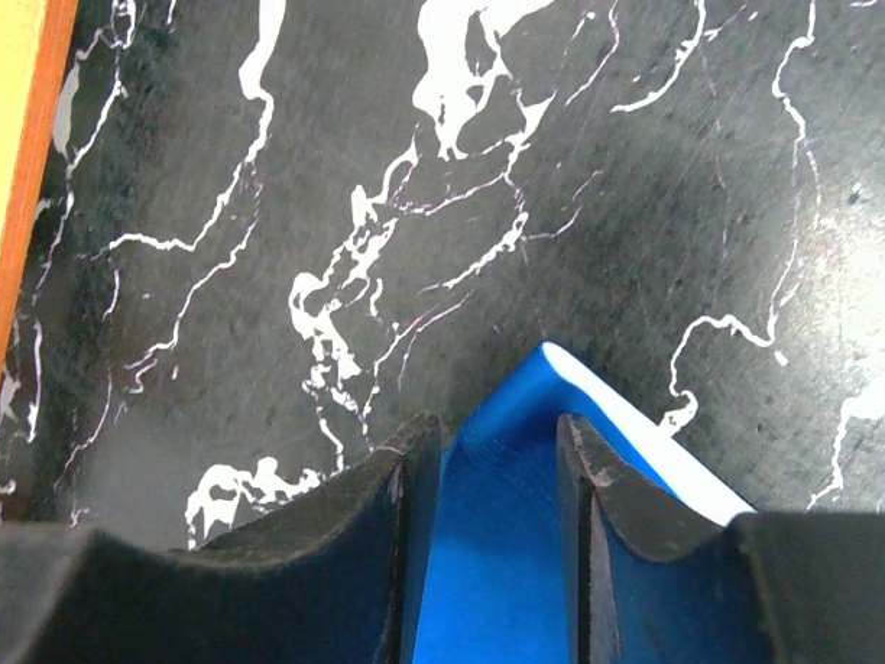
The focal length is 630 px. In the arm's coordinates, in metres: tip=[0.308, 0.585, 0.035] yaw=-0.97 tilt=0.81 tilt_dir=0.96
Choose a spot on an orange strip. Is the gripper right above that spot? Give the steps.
Orange strip: at (22, 44)
Spot straight below the gripper: (503, 422)
Gap right in the picture ≈ -0.120 m
Gap up in the picture ≈ 0.094 m
Picture right, in the arm's axes = (cos(yaw), sin(yaw)) = (cos(-0.97), sin(-0.97)) = (0.565, -0.825)
Picture up, in the arm's axes = (-sin(yaw), cos(yaw)) = (0.825, 0.565)
Move = gap right × picture right + gap up × picture up = -0.120 × (0.565, -0.825) + 0.094 × (0.825, 0.565) = (0.010, 0.152) m
New position = tip + move = (0.308, 0.585) + (0.010, 0.152) = (0.318, 0.737) m
Length of the move = √(0.010² + 0.152²) = 0.152 m
Lined up (within 0.02 m)? 0.152 ≥ 0.02, so no
